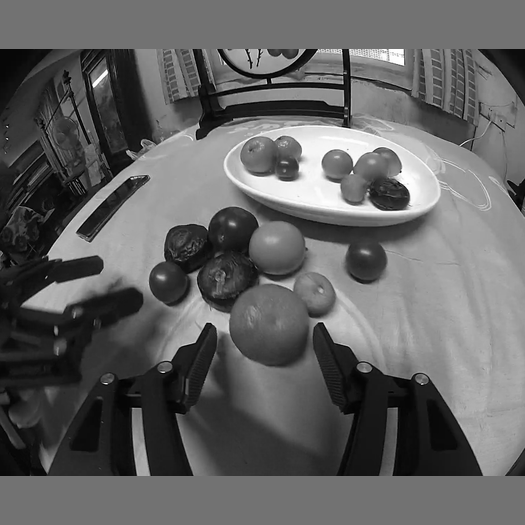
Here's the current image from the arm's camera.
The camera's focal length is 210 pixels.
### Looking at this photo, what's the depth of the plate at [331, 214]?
approx. 135 mm

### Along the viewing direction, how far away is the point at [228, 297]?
approx. 129 mm

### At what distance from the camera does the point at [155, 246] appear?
approx. 194 mm

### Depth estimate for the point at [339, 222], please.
approx. 147 mm

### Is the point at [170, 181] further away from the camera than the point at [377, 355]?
yes

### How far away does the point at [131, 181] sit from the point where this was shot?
approx. 316 mm

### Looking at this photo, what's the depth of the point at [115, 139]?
approx. 1109 mm

